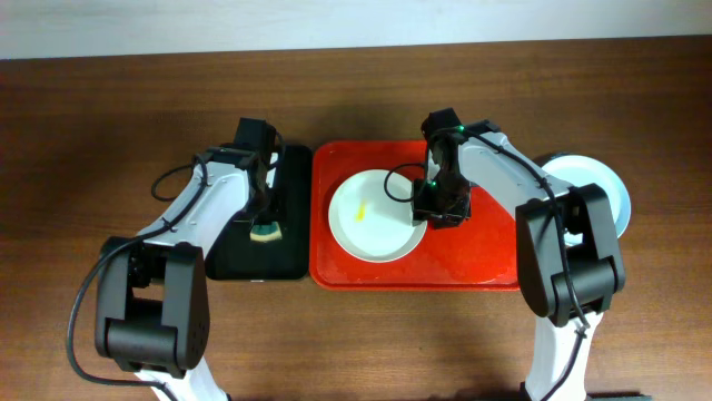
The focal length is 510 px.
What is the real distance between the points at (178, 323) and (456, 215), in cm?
51.3
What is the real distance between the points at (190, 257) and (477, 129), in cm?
42.4
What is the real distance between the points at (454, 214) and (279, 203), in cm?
29.1
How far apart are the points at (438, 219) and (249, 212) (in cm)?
31.3
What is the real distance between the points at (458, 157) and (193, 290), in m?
0.40
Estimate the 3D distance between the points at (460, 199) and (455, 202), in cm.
0.8
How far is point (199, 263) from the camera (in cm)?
48.0
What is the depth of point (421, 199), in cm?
85.3
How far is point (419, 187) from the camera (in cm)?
86.6
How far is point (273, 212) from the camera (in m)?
0.83
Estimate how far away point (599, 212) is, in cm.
52.1
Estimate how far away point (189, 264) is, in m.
0.47
